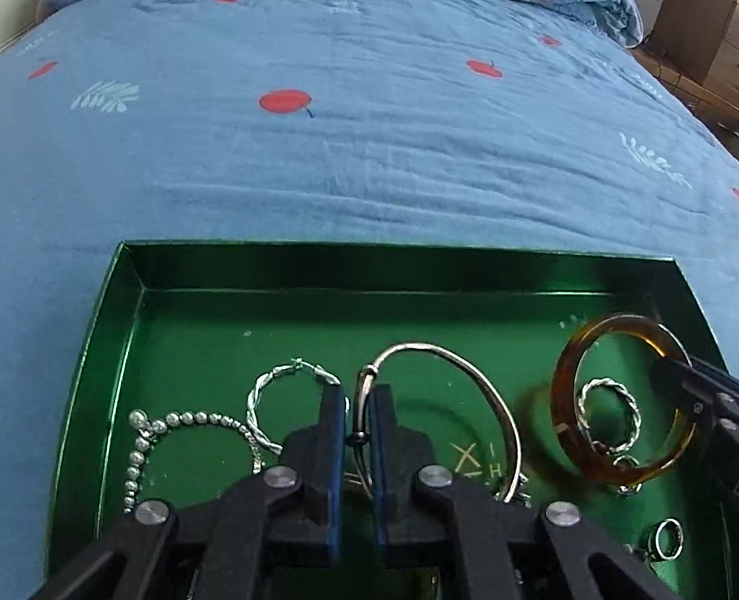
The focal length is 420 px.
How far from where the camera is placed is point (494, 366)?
183mm

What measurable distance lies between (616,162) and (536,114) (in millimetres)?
92

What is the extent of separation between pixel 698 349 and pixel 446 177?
194 mm

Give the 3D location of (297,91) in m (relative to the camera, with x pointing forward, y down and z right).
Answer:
(0.317, -0.177, -0.061)

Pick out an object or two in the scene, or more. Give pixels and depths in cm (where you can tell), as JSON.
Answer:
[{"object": "pearl bracelet", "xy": [187, 419]}, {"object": "small ring", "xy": [667, 542]}, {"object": "amber bangle", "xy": [570, 366]}, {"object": "green tray", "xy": [363, 265], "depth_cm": 18.4}, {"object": "twisted silver hoop", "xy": [262, 384]}, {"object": "thin silver bangle", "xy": [450, 353]}]

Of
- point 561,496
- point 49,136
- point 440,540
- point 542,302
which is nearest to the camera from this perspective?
point 440,540

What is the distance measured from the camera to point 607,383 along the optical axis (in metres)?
0.18

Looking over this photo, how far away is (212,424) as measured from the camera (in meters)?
0.15

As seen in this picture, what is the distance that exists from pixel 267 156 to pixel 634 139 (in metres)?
0.40

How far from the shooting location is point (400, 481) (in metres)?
0.08

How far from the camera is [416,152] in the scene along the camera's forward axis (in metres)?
0.28

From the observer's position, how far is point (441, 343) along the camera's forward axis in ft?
0.61

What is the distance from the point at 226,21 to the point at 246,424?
52.7 cm

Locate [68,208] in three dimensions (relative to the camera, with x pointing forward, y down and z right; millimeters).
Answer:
(211, -57, -193)

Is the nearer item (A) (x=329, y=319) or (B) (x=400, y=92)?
(A) (x=329, y=319)

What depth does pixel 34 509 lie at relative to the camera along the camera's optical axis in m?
0.11

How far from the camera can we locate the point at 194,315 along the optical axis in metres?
0.18

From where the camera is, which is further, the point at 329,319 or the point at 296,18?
the point at 296,18
